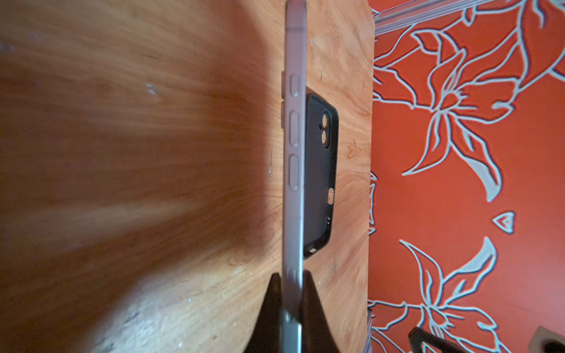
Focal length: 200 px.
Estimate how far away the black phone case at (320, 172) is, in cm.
20.5
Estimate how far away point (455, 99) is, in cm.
44.2
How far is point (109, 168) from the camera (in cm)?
7.4
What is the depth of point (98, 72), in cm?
7.0
